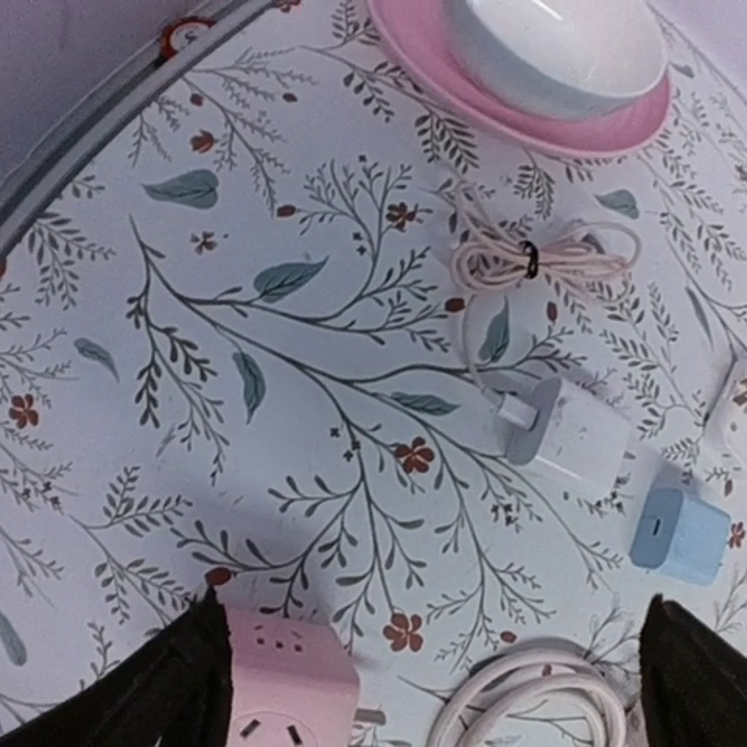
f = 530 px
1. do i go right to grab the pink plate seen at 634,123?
yes
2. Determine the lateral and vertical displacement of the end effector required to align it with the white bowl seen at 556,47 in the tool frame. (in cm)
6.5 to the right, 13.7 up
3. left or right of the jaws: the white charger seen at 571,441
right
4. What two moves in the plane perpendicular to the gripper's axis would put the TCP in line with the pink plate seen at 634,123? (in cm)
11.2 to the right, 9.7 up
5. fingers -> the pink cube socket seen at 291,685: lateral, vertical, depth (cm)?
4.2 to the left, 5.4 down, 1.7 forward
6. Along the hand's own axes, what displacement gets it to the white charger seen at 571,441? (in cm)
5.6 to the right, 3.2 down, 11.7 forward
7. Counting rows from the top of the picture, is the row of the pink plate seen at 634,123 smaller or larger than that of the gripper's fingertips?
smaller
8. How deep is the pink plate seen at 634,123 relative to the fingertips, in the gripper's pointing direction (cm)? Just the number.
23.7
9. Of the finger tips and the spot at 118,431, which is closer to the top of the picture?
the spot at 118,431
